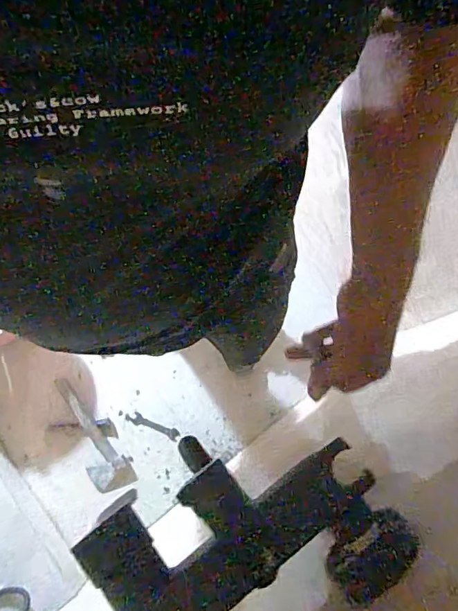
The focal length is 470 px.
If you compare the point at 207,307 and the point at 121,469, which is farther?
the point at 121,469

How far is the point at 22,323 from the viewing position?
41.5 cm

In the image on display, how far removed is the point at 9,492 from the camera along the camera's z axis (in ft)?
4.145

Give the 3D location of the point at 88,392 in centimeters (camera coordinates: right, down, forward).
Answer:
(-41.1, 25.4, 137.3)

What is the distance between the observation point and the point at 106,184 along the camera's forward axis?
402 mm

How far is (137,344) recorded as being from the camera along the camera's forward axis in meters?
0.453

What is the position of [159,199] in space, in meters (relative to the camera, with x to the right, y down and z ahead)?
(-0.061, -0.094, 0.415)

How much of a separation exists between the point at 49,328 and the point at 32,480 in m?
1.061

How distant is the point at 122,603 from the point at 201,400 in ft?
3.483

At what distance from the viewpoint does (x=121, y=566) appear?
0.308 m

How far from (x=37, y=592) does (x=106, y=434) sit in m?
0.407

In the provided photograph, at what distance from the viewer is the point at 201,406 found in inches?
53.16

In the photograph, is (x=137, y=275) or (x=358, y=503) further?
(x=137, y=275)

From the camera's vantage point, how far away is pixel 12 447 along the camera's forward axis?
4.347ft

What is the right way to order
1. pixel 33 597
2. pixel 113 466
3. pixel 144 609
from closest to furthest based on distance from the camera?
pixel 144 609 < pixel 33 597 < pixel 113 466

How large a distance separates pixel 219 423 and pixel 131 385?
0.931 ft

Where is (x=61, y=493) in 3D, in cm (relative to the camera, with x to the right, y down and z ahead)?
(-46.1, 51.6, 129.0)

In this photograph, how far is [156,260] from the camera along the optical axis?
43.5cm

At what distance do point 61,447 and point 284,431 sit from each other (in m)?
0.632

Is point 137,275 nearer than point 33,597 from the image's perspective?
Yes

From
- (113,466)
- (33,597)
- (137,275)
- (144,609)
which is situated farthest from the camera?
(113,466)

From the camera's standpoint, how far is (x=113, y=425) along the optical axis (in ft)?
4.439

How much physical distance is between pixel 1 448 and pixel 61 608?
1.454 feet
